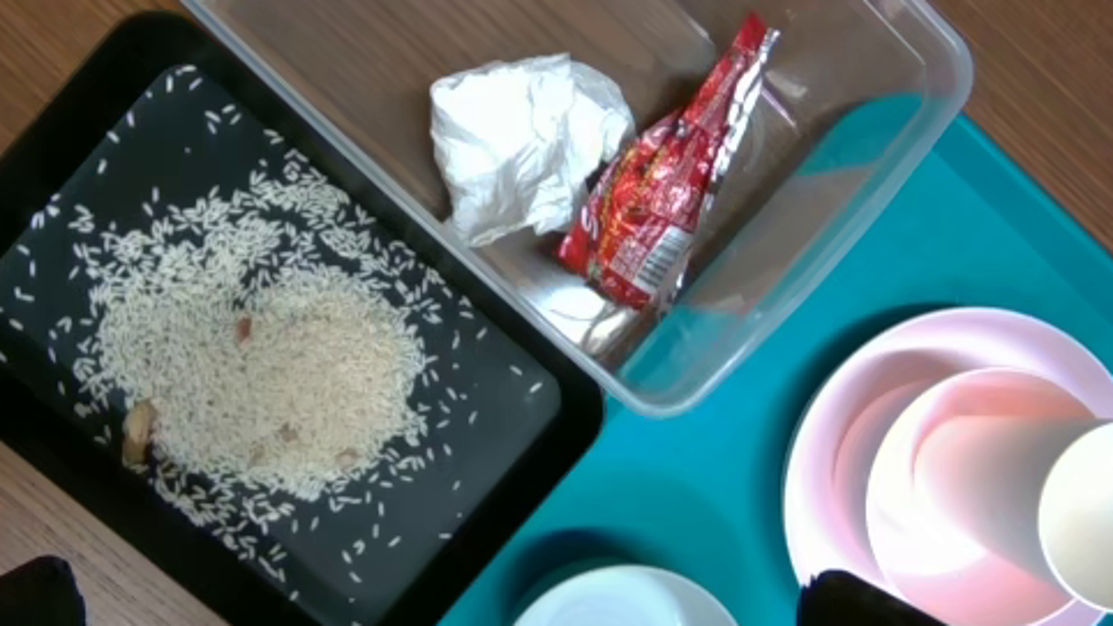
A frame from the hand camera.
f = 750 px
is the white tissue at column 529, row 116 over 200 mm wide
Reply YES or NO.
NO
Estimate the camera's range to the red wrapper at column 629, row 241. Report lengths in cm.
around 32.8 cm
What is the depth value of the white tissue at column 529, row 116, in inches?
around 12.2 in
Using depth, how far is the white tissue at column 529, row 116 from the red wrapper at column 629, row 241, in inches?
around 2.7 in
